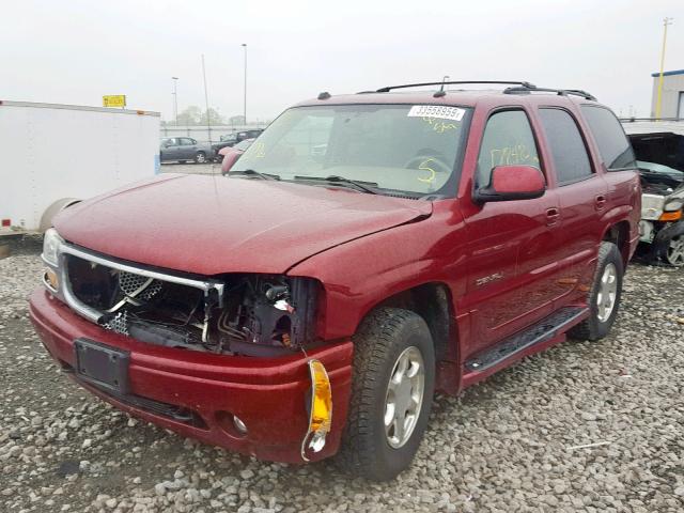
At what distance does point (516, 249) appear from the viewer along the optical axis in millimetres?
3660

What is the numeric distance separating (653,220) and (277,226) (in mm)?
7146

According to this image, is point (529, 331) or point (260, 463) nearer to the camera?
point (260, 463)

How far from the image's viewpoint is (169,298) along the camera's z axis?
2883mm

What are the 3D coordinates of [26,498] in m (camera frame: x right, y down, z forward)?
(-1.41, 1.08, 2.83)

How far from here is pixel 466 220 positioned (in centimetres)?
325

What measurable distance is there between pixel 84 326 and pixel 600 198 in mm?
3666

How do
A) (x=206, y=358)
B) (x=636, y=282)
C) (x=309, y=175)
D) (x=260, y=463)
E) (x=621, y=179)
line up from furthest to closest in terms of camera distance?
1. (x=636, y=282)
2. (x=621, y=179)
3. (x=309, y=175)
4. (x=260, y=463)
5. (x=206, y=358)

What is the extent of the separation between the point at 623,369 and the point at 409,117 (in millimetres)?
2530

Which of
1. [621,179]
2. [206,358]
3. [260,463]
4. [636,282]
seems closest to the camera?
[206,358]

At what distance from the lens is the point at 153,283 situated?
2896 millimetres

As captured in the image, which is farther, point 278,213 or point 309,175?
point 309,175

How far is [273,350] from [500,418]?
188cm

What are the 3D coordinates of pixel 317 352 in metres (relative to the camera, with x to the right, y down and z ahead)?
(-0.09, 0.38, 2.48)

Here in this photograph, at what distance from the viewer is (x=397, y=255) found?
277cm

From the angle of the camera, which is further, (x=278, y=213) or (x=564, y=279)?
(x=564, y=279)

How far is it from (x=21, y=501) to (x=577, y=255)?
3691 millimetres

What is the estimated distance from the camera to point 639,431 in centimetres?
370

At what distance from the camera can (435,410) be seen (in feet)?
12.6

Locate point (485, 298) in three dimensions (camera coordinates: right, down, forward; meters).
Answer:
(0.79, 0.23, 3.46)

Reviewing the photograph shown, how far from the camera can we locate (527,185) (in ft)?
10.7

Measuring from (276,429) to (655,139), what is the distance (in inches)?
341

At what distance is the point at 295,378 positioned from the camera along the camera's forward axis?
2.40m
